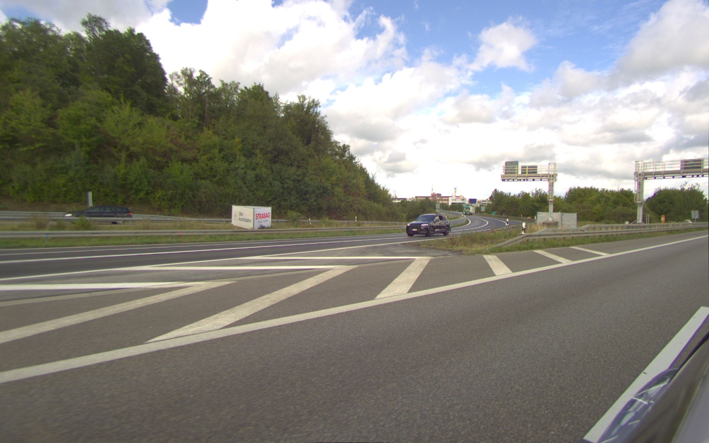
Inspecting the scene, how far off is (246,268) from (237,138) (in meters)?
46.4

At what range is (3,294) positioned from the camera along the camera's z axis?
7001 millimetres

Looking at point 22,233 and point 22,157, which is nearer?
point 22,233

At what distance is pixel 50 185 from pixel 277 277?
119 feet

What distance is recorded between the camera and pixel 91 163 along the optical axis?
39159mm

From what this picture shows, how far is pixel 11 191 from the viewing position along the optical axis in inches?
1262

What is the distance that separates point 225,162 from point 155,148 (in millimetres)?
10150

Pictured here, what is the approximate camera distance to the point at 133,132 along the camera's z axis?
46.7 m

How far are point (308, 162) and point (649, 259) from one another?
53.0 metres

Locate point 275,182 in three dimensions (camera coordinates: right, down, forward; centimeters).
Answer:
(-1053, -476, 5210)

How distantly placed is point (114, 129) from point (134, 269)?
124 feet

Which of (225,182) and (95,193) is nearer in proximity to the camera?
(95,193)

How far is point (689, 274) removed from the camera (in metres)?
9.82

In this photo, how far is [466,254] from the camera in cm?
1538

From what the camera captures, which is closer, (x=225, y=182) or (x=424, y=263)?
(x=424, y=263)

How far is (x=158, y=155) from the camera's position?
44261mm

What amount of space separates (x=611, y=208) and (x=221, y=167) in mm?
73987

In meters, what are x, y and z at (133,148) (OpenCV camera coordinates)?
(-23.76, -7.30, 40.21)

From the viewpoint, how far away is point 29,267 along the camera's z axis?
10.1 meters

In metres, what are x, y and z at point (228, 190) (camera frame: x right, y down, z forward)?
(-15.73, -3.38, 47.65)

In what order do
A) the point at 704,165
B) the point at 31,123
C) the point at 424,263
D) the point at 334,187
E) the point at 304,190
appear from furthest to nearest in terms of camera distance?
the point at 334,187
the point at 304,190
the point at 704,165
the point at 31,123
the point at 424,263

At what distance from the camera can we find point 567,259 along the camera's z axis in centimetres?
1332

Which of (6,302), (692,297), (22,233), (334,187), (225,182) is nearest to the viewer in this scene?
(6,302)
